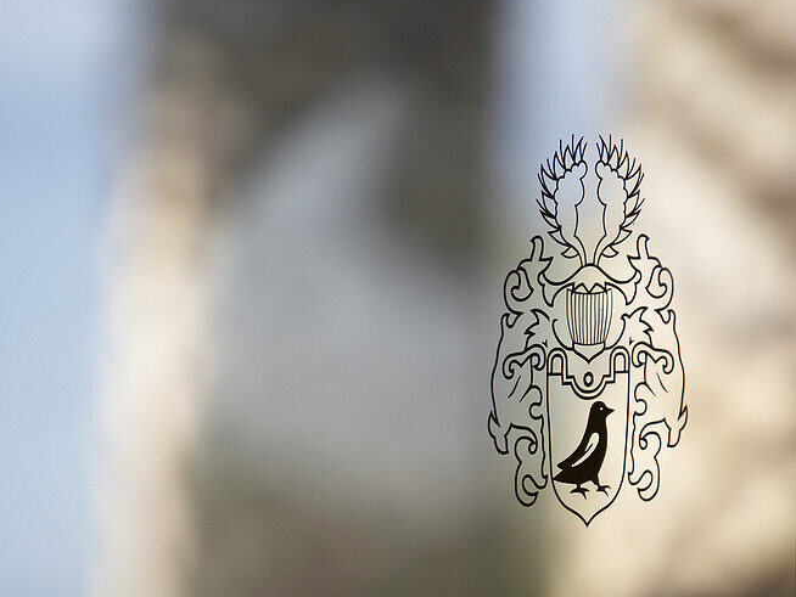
What's the physical length of the coat of arms? Answer in centimetres. Return JSON. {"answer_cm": 11.8}
how wide would u say the coat of arms is
Answer in centimetres. Return JSON. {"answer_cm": 5.4}
What's the depth to the coat of arms? Answer in centimetres. Return JSON. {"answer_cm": 64.7}
